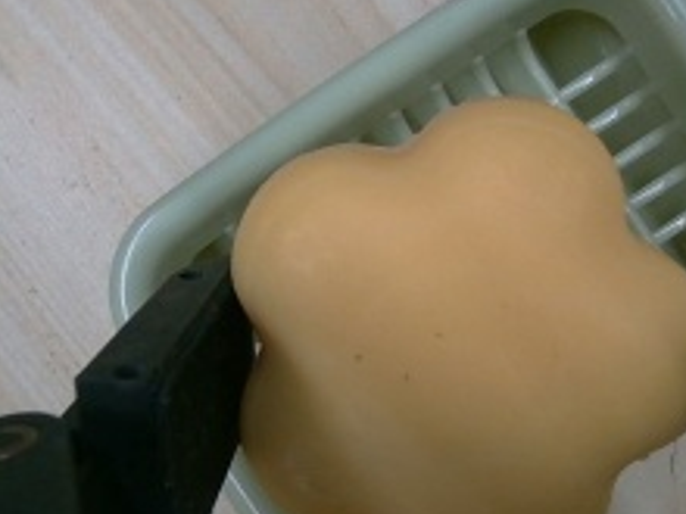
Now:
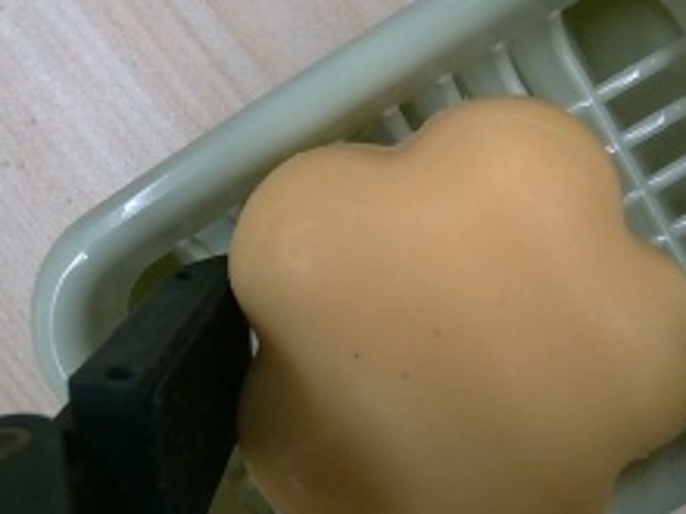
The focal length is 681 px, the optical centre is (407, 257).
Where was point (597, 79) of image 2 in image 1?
[559, 83]
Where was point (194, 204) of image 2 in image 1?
[240, 193]
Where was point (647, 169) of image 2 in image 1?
[611, 156]
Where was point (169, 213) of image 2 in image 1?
[220, 202]
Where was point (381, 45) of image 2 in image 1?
[383, 59]
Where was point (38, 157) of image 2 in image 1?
[102, 177]
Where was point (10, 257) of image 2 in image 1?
[78, 262]
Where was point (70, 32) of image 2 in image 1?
[126, 74]
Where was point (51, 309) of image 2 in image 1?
[127, 284]
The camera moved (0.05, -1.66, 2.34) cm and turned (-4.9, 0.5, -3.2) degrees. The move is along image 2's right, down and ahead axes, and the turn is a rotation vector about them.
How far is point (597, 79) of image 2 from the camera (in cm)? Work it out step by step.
In image 1: (559, 83)
Lens distortion: small
With the camera's turn undone = (559, 83) rotated by (4.9, -0.5, 3.2) degrees = (568, 29)
Disparity in y = 29 − 79 = -50 px
Pixels from centre = 29 − 257 = -228 px
Depth = (focal length × move down − pixels from centre × move ahead) ÷ disparity = (681 × (-1.66) − (-228) × 2.34) ÷ (-50) = (-1130.46 − (-533.52)) ÷ (-50) = -596.94 ÷ (-50) = 11.9 cm
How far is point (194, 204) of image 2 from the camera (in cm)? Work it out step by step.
In image 1: (240, 193)
Lens distortion: small
With the camera's turn undone = (240, 193) rotated by (4.9, -0.5, 3.2) degrees = (237, 124)
Disparity in y = 124 − 204 = -80 px
Pixels from centre = 124 − 257 = -133 px
Depth = (focal length × move down − pixels from centre × move ahead) ÷ disparity = (681 × (-1.66) − (-133) × 2.34) ÷ (-80) = (-1130.46 − (-311.22)) ÷ (-80) = -819.24 ÷ (-80) = 10.2 cm
